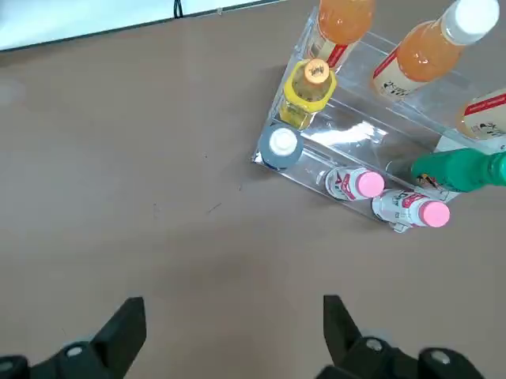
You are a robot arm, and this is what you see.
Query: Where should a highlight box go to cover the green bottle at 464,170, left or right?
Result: Right
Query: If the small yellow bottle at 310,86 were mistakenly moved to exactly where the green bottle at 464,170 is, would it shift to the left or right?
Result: Right
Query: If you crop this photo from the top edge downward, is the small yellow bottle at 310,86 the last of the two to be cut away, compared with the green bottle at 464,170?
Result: No
